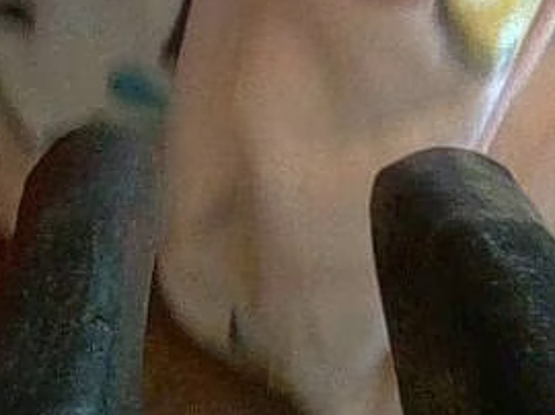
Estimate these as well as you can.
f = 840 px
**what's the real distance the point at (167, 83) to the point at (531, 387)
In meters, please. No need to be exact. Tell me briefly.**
The point at (167, 83) and the point at (531, 387) sit about 0.24 m from each other.

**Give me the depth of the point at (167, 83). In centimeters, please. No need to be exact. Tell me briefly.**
The distance from the camera to the point at (167, 83) is 29 cm.

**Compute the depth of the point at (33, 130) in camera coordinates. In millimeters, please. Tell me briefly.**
From the lens, the point at (33, 130) is about 345 mm away.

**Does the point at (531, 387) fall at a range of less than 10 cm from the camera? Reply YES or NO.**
YES

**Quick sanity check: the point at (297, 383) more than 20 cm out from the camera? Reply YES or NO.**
YES

